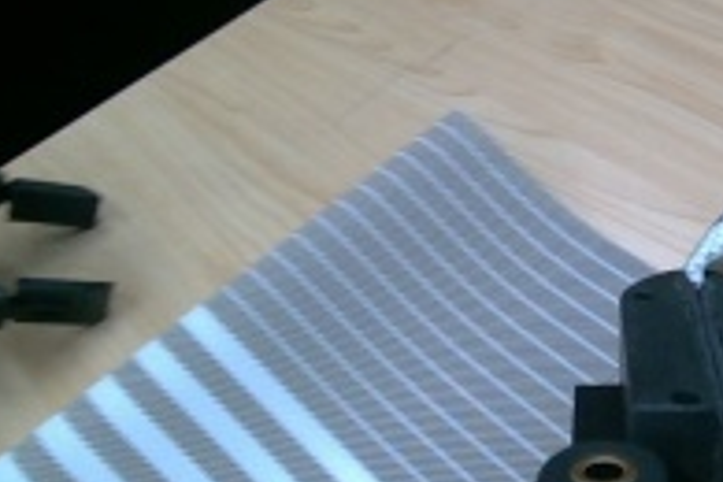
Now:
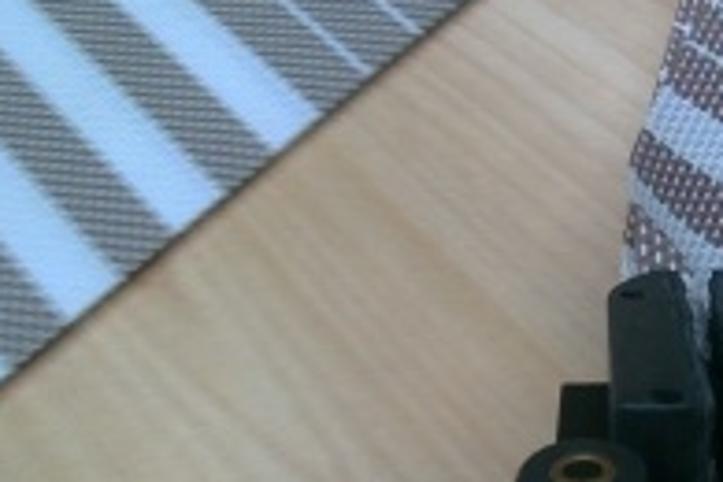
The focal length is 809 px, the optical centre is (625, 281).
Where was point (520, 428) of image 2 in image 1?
out of view
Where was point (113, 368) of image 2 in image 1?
out of view
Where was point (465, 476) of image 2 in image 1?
out of view
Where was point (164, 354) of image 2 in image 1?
out of view
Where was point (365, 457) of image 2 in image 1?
out of view
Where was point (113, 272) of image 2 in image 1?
out of view
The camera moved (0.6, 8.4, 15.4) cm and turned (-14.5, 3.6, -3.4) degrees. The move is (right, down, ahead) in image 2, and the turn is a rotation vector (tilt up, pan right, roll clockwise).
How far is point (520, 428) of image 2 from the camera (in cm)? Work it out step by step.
Match in image 1: out of view, so can't triangulate
Estimated depth ≈ 13.1 cm
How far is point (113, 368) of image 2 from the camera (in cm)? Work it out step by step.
Match in image 1: out of view, so can't triangulate
Estimated depth ≈ 13.8 cm
